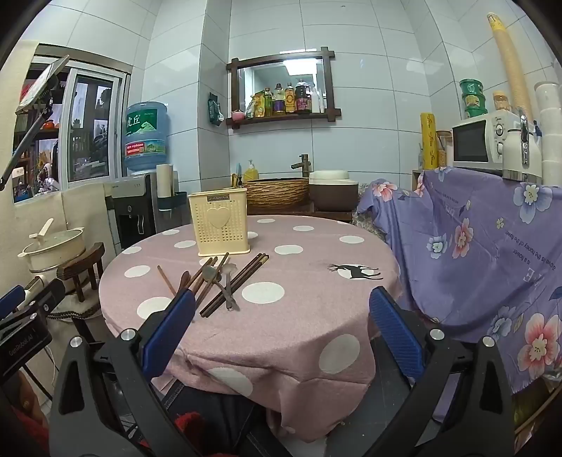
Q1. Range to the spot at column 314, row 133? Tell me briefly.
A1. It's 132.0 cm away.

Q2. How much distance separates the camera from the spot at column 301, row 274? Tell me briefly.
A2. Approximately 41.1 cm.

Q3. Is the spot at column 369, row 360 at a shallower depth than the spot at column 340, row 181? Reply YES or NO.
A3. YES

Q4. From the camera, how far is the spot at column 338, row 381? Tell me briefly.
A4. Somewhere near 24.8 cm.

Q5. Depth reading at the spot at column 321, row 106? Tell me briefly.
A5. 119.8 cm.

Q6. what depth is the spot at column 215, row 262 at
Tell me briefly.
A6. Roughly 47.3 cm from the viewpoint.

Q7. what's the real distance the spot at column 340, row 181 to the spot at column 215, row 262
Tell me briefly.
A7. Straight line: 65.4 cm.

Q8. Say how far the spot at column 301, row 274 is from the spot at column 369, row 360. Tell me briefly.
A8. Close to 20.8 cm.

